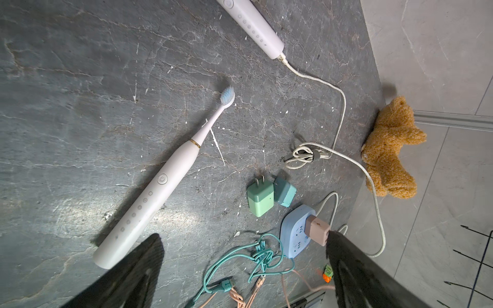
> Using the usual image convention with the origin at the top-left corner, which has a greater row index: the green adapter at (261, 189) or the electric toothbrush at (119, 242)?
the electric toothbrush
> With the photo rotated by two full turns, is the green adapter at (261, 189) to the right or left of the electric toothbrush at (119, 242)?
right
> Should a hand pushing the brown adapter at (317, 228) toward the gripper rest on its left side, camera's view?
no
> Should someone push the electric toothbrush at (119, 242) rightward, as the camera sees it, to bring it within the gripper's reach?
yes
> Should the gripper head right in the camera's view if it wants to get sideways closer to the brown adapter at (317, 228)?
yes
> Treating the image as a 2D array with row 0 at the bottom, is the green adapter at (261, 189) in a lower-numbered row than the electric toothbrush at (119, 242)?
no
